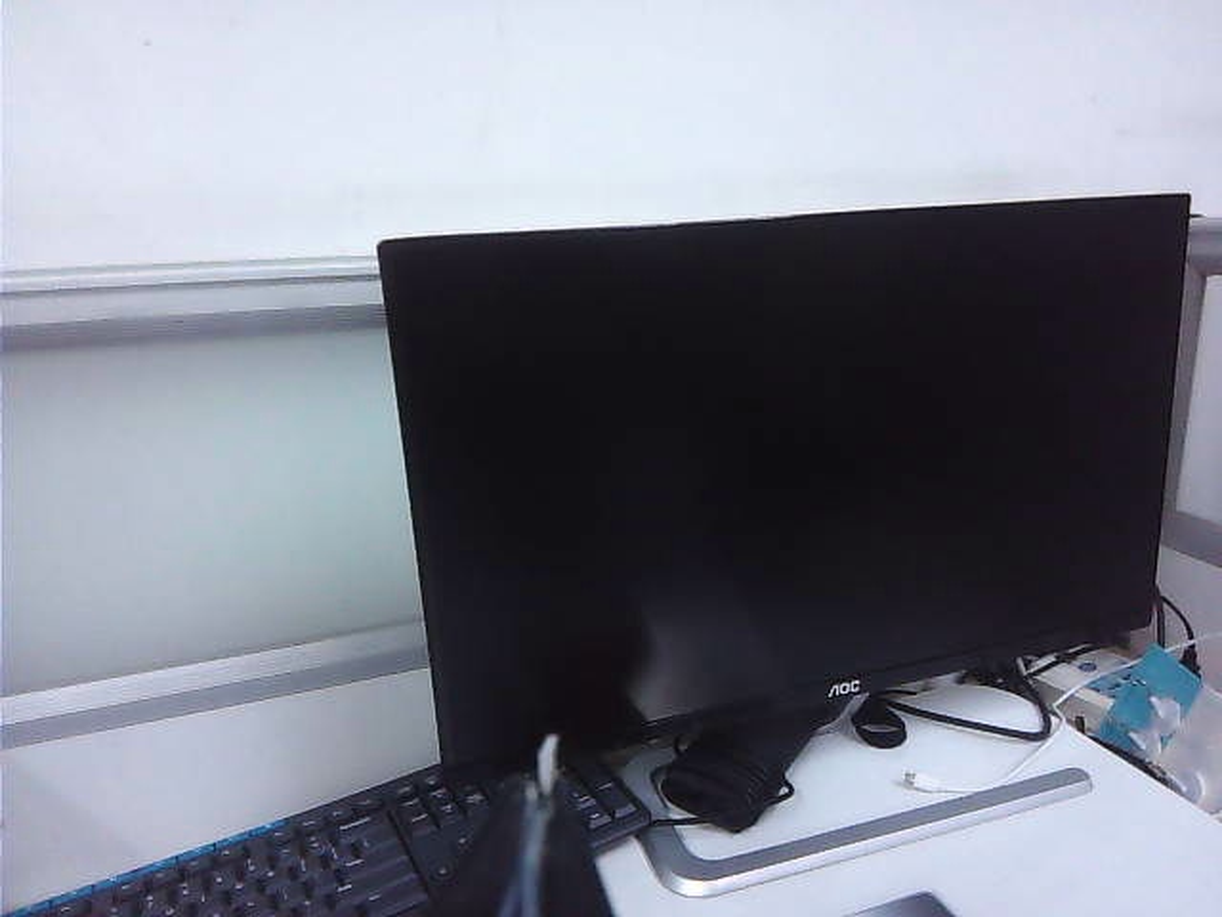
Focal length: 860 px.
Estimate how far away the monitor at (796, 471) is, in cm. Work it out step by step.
True size ~ 31.4 cm
Edge pixels: (782, 218), (810, 702)
Apparent size = sqrt((810 - 782)**2 + (702 - 218)**2) = 485 px
Distance = focal length * true size / apparent size = 860 * 31.4 / 485 = 55.7 cm
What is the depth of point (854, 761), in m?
0.656
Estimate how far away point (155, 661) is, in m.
0.647
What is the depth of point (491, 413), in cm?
47.2
